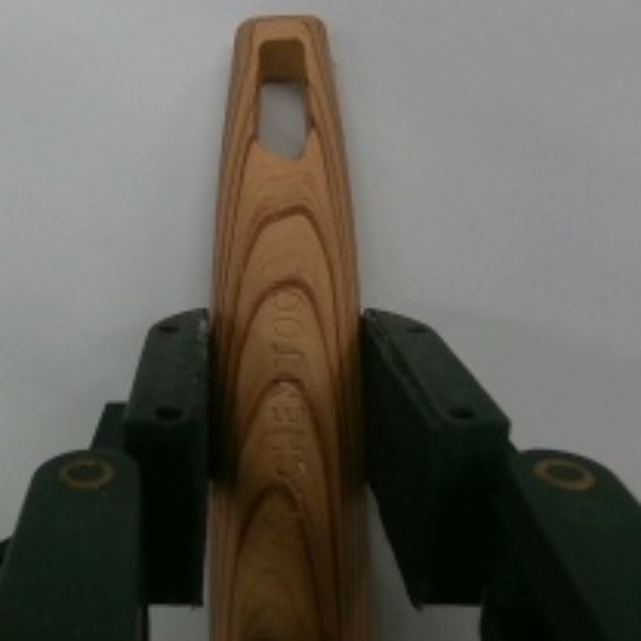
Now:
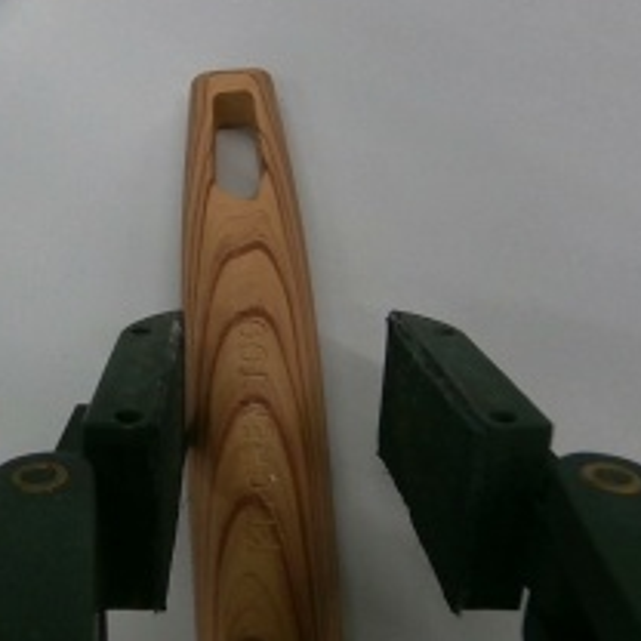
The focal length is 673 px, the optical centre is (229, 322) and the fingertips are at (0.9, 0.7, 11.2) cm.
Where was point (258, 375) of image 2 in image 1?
[292, 353]
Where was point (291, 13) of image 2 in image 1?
out of view
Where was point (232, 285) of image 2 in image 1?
[269, 252]
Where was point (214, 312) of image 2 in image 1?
[247, 282]
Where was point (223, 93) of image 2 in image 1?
[271, 42]
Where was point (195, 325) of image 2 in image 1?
[226, 294]
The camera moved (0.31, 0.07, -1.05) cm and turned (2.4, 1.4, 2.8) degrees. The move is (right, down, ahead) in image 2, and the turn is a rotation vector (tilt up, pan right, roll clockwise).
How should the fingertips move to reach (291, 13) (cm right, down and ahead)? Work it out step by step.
In image 1: out of view, so can't triangulate
Depth by eye: about 14.0 cm
Right of the camera = (x - centre x) * depth / focal length = (291 - 229) * 14.0 / 673 = 1.3 cm
Down from the camera = (y - centre y) * depth / focal length = (13 - 322) * 14.0 / 673 = -6.4 cm
Offset = (right, down, depth) - fingertips = (1.3, -6.4, 14.0) - (0.9, 0.7, 11.2) = (0.4, -7.1, 2.8) cm
Between the fingers? no
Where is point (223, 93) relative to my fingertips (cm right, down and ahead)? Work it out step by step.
In image 1: (271, 42)
Lens distortion: small
Corrected for the turn = (271, 42) rotated by (-2.4, -1.4, -2.8) degrees = (241, 73)
Shift in y = 73 - 93 = -20 px
Pixels from centre = 73 - 322 = -249 px
Depth = (focal length * move down - pixels from centre * move ahead) / shift = (673 * 0.07 - (-249) * (-1.05)) / (-20) = (47.11 - 261.45) / (-20) = -214.34 / (-20) = 10.7 cm
Right of the camera = (x - centre x) * depth / focal length = (223 - 229) * 10.7 / 673 = -0.1 cm
Down from the camera = (y - centre y) * depth / focal length = (93 - 322) * 10.7 / 673 = -3.6 cm
Offset = (right, down, depth) - fingertips = (-0.1, -3.6, 10.7) - (0.9, 0.7, 11.2) = (-1.0, -4.3, -0.5) cm
Between the fingers? no
